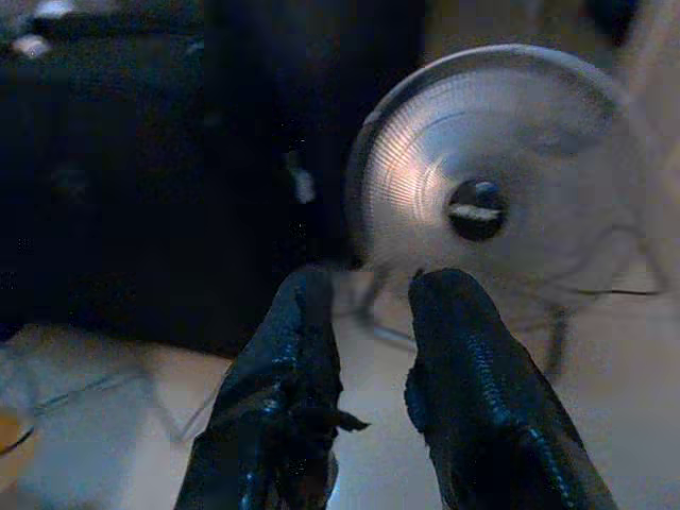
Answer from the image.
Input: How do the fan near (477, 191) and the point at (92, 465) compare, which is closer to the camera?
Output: The fan near (477, 191).
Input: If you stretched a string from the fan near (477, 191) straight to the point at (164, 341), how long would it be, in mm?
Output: 691 millimeters.
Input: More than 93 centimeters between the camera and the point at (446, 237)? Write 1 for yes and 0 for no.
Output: 0
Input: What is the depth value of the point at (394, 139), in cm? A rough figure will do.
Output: 66 centimeters.
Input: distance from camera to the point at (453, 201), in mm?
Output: 659 millimeters.
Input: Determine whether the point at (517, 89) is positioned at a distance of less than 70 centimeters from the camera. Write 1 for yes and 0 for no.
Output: 1
